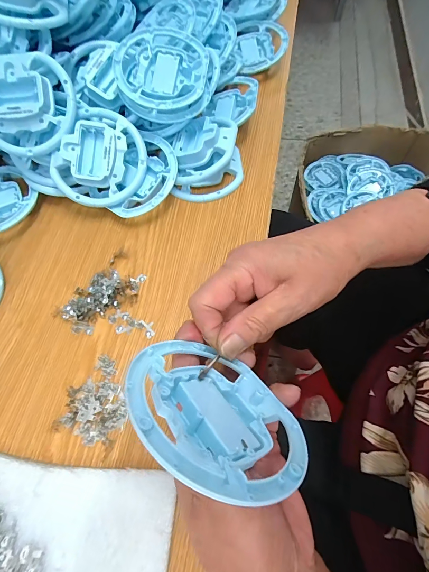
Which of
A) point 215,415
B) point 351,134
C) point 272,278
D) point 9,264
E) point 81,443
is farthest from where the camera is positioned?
point 351,134

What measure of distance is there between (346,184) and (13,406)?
2.797 ft

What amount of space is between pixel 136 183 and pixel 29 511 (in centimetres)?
30.8

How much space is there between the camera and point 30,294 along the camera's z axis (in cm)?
32.1

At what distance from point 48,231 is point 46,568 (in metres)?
0.305

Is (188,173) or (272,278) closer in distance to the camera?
(272,278)

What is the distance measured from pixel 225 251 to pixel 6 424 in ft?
0.826

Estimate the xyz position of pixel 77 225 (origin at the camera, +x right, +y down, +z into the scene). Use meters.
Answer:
(-0.156, -0.069, 0.358)

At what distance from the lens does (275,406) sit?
198mm

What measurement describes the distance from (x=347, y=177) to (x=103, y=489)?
2.819 ft

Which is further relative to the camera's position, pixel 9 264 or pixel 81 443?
pixel 9 264

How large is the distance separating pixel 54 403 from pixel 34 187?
0.243 meters

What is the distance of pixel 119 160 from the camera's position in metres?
0.335

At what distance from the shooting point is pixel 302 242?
212 mm

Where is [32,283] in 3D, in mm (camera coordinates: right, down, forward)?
(-191, -2, 328)

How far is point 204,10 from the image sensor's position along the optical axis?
41.3 centimetres

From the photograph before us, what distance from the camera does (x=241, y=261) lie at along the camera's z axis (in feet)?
0.683

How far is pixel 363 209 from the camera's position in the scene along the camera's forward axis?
0.773 feet

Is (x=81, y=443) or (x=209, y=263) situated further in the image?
(x=209, y=263)

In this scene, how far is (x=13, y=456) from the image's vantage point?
0.253 m

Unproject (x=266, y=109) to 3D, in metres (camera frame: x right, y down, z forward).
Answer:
(0.074, -0.250, 0.444)

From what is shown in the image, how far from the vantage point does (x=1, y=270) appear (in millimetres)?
328

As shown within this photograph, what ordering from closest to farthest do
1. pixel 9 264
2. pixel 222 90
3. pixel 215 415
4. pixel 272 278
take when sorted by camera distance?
pixel 215 415
pixel 272 278
pixel 9 264
pixel 222 90
